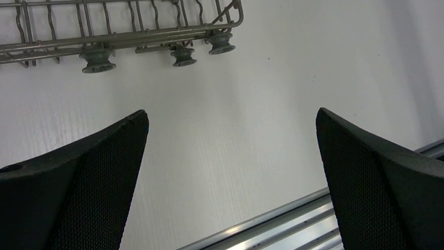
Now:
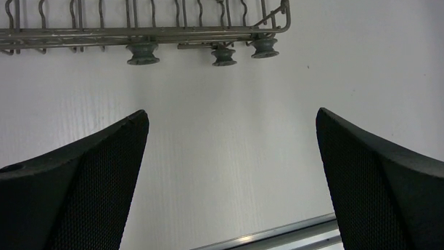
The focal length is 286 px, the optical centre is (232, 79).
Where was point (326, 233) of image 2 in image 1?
[304, 215]
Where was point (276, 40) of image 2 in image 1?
[231, 34]
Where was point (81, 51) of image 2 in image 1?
[34, 65]
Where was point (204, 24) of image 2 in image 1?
[161, 26]
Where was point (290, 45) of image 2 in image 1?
[247, 39]
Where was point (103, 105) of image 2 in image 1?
[64, 118]
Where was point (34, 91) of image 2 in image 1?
out of view
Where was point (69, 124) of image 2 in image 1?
[29, 142]
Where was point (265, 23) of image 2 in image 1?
[221, 20]
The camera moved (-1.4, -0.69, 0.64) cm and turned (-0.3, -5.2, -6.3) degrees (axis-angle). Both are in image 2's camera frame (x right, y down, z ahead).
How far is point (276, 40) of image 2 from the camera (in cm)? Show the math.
In image 1: (231, 34)
Lens distortion: small
Corrected for the turn = (231, 34) rotated by (0.3, 5.2, 6.3) degrees = (262, 34)
Parallax in x = 262 - 276 = -14 px
Pixels from centre = 262 - 232 = 30 px
Depth = (focal length * move right - pixels from centre * move ahead) / parallax = (286 * (-1.4) - 30 * 0.64) / (-14) = (-400.4 - 19.2) / (-14) = -419.6 / (-14) = 30.0 cm
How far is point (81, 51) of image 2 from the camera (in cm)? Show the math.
In image 1: (34, 65)
Lens distortion: small
Corrected for the turn = (34, 65) rotated by (0.3, 5.2, 6.3) degrees = (73, 45)
Parallax in x = 73 - 81 = -8 px, too small to triangulate
Depth by eye: about 31.0 cm
